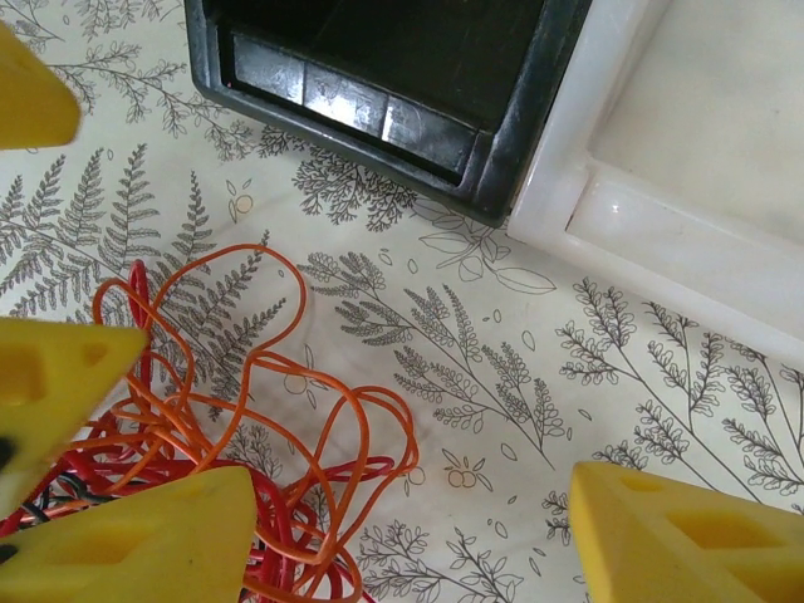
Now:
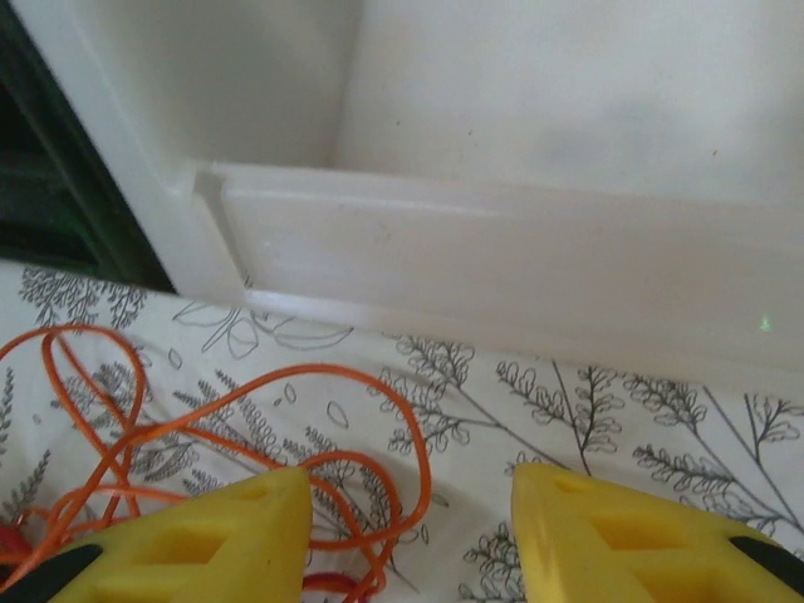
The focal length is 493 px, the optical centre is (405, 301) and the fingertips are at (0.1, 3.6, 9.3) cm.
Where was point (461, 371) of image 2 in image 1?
[624, 338]
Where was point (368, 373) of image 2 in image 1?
[559, 320]
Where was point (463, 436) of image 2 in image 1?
[613, 379]
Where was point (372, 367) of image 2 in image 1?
[563, 317]
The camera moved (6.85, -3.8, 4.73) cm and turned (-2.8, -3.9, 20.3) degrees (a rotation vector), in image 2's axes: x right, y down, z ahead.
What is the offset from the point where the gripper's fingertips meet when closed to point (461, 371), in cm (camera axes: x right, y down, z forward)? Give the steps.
Match in image 1: (624, 338)
Lens distortion: small
With the camera's turn undone = (624, 338) rotated by (2.8, 3.9, -20.3) degrees = (660, 228)
Shift in x = 660 - 461 = 199 px
Pixels from centre = 660 - 405 = 255 px
Depth = (focal length * move right - pixels from centre * move ahead) / shift = (493 * 6.85 - 255 * 4.73) / 199 = (3377.05 - 1206.15) / 199 = 2170.9 / 199 = 10.9 cm
Right of the camera = (x - centre x) * depth / focal length = (461 - 405) * 10.9 / 493 = 1.2 cm
Down from the camera = (y - centre y) * depth / focal length = (371 - 301) * 10.9 / 493 = 1.5 cm
Offset = (right, down, depth) - fingertips = (1.2, 1.5, 10.9) - (0.1, 3.6, 9.3) = (1.1, -2.1, 1.6) cm
Between the fingers? no
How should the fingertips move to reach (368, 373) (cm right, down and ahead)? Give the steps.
Match in image 1: (559, 320)
Lens distortion: small
With the camera's turn undone = (559, 320) rotated by (2.8, 3.9, -20.3) degrees = (589, 235)
Shift in x = 589 - 368 = 221 px
Pixels from centre = 589 - 405 = 184 px
Depth = (focal length * move right - pixels from centre * move ahead) / shift = (493 * 6.85 - 184 * 4.73) / 221 = (3377.05 - 870.32) / 221 = 2506.73 / 221 = 11.3 cm
Right of the camera = (x - centre x) * depth / focal length = (368 - 405) * 11.3 / 493 = -0.8 cm
Down from the camera = (y - centre y) * depth / focal length = (373 - 301) * 11.3 / 493 = 1.7 cm
Offset = (right, down, depth) - fingertips = (-0.8, 1.7, 11.3) - (0.1, 3.6, 9.3) = (-0.9, -1.9, 2.0) cm
Between the fingers? no
